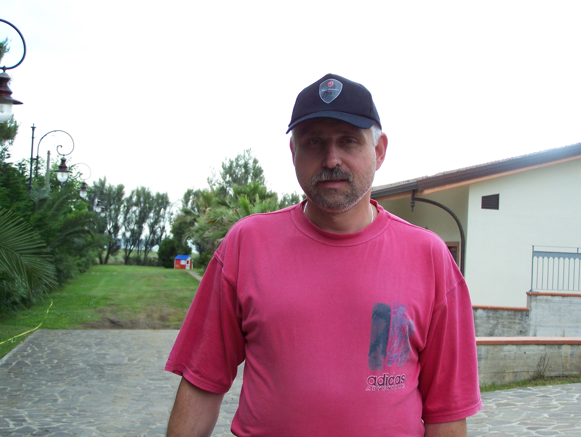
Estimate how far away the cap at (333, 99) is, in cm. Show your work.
Endpoints: (288, 125), (380, 120)
Physical size ~ 17.2 cm
Apparent size = sqrt((380 - 288)**2 + (125 - 120)**2) = 92 px
Focal length ~ 990 px
Depth = focal length * physical size / apparent size = 990 * 17.2 / 92 = 185.1 cm
